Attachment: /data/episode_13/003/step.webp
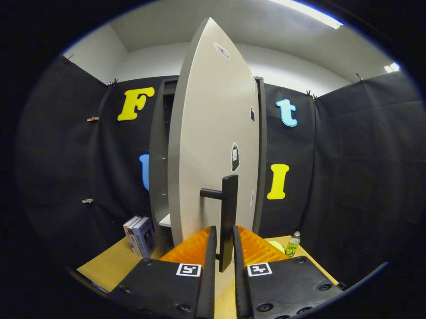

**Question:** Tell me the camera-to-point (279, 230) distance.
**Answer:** About 111.5 cm

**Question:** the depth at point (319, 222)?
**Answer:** About 88.8 cm

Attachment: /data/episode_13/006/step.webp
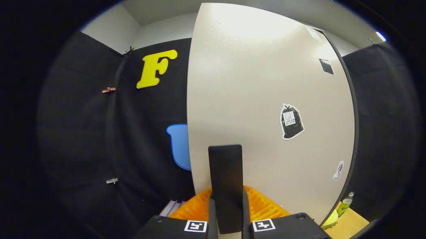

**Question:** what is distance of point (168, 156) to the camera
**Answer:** About 74.5 cm

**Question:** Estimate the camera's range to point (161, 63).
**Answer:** About 76.0 cm

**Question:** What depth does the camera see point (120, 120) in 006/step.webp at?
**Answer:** About 73.8 cm

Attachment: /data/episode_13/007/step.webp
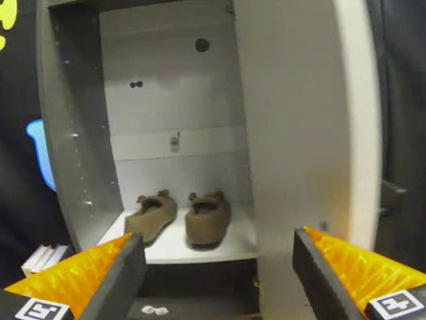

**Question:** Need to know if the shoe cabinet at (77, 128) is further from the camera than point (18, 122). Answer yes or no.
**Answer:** No

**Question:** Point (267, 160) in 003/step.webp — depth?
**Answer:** About 108.6 cm

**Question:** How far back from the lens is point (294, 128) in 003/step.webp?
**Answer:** About 109.5 cm

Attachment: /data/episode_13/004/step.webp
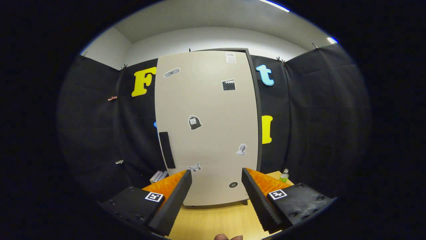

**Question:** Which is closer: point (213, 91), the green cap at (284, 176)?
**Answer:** Point (213, 91)

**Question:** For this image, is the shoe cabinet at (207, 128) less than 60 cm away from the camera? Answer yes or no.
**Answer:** Yes

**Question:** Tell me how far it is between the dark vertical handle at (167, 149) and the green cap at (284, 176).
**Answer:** About 78.4 cm

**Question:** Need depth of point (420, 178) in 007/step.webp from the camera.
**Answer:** About 112.0 cm

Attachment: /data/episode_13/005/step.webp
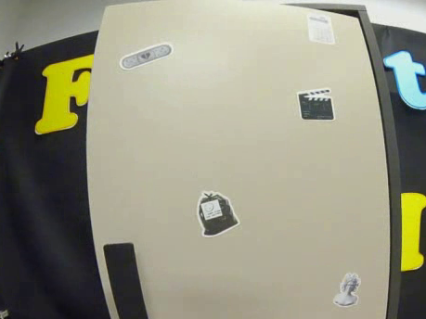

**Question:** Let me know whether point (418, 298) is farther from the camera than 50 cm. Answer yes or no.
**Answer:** Yes

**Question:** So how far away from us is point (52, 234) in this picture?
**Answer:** About 81.3 cm

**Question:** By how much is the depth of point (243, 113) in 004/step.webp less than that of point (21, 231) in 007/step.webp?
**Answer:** 55.9 cm

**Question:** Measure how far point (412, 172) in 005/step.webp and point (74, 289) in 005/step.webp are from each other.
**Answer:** About 124.6 cm

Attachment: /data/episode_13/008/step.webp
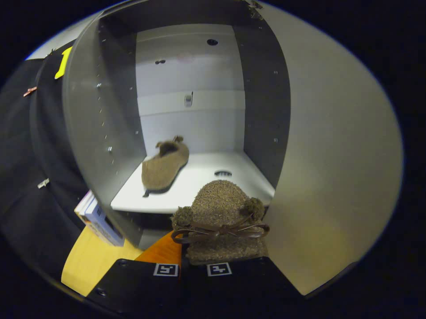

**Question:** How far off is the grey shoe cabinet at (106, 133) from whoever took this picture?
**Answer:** About 24.2 cm

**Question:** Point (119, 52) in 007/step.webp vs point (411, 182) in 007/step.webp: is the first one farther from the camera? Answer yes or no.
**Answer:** No

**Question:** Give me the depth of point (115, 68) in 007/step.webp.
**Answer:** About 74.1 cm

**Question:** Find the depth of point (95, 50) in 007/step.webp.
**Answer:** About 68.6 cm

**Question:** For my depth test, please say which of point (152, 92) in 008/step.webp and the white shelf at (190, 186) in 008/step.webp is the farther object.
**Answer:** Point (152, 92) in 008/step.webp

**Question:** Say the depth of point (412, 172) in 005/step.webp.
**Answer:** About 95.1 cm

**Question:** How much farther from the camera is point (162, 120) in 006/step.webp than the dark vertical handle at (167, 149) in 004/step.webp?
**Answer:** 44.4 cm

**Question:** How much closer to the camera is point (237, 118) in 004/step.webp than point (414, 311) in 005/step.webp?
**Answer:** 52.7 cm

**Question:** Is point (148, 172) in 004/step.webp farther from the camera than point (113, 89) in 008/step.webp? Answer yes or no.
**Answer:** Yes

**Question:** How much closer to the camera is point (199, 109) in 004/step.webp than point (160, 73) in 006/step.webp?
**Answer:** 43.3 cm

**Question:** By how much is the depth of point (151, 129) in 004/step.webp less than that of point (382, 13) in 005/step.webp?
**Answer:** 33.3 cm

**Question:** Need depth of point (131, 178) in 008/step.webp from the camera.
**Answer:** About 33.0 cm

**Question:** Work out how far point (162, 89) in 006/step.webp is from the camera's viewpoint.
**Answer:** About 76.0 cm

